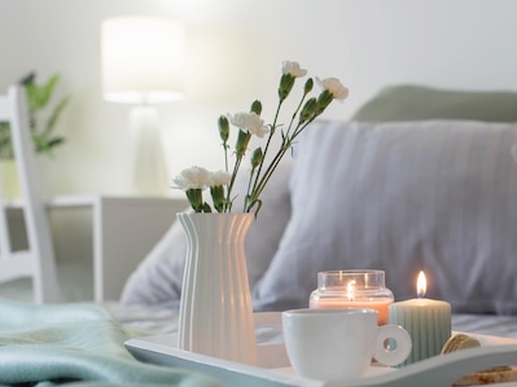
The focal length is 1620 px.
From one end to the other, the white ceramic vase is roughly sixteen centimetres.
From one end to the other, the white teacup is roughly thirteen centimetres.
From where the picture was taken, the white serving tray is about one hundred forty-eight centimetres away.
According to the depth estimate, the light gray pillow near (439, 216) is two hundred thirty-two centimetres from the camera.
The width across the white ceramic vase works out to seven centimetres.
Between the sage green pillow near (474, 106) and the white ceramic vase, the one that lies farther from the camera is the sage green pillow.
